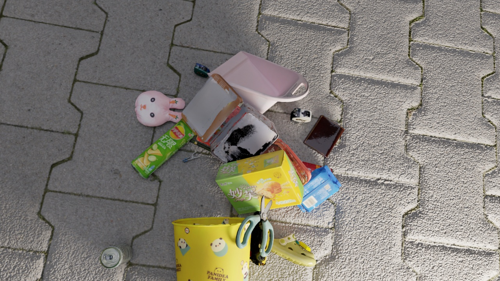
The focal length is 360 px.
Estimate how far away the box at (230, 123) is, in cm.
106.2
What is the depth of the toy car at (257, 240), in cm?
103.6
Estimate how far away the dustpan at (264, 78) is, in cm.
113.8
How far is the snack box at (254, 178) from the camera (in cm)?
102.8
